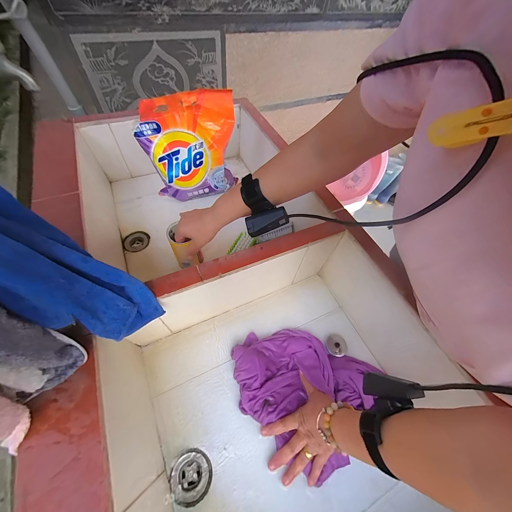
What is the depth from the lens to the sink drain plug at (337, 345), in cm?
48.5
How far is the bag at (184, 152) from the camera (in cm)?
59.1
